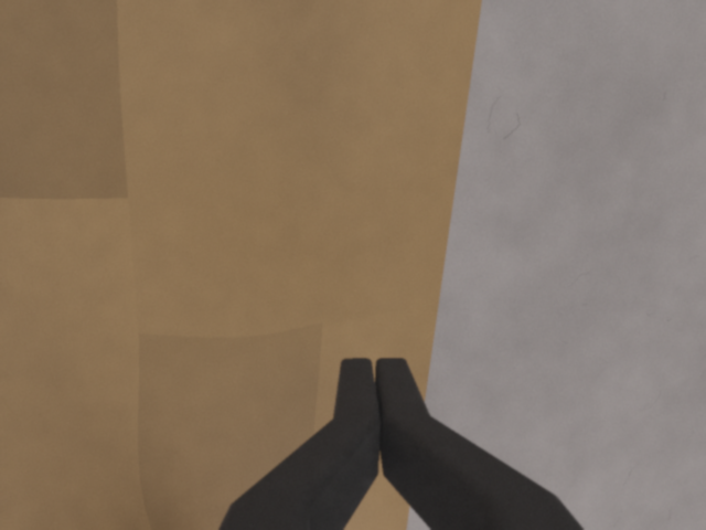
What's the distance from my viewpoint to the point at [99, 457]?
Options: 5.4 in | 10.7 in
5.4 in
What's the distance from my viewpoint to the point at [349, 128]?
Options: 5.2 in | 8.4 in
5.2 in
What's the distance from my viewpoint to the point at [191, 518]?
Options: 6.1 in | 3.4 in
6.1 in
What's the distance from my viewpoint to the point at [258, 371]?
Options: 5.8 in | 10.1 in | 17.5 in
5.8 in
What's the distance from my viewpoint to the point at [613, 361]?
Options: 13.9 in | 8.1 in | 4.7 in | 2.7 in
8.1 in
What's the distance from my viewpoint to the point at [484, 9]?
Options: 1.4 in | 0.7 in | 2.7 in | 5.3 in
5.3 in
